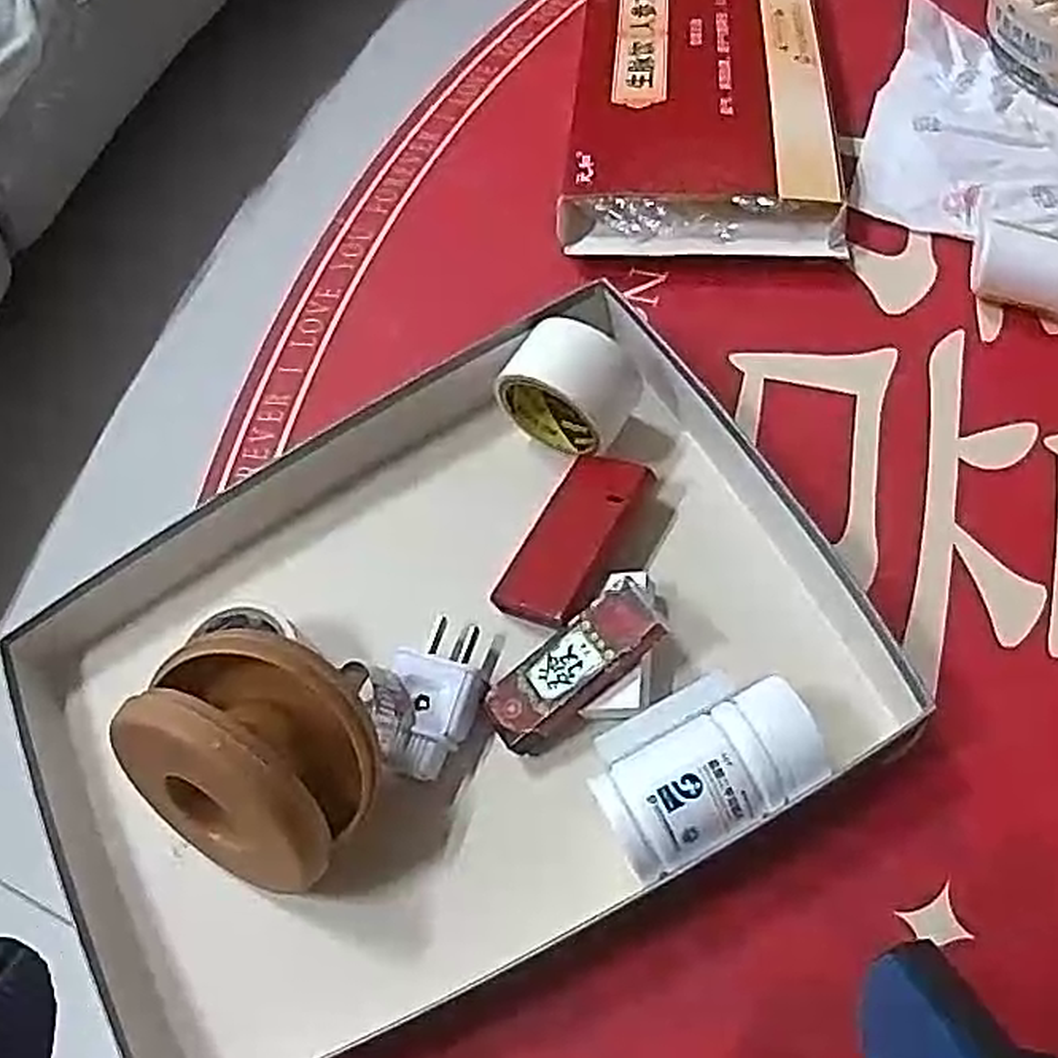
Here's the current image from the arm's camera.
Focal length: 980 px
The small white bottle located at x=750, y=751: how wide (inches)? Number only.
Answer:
1.5
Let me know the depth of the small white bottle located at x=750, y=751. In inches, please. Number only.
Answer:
11.0
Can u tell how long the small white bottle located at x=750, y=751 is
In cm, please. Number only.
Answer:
6.9
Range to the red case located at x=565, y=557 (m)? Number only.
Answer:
0.336
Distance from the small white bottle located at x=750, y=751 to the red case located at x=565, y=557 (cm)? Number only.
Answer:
9.7
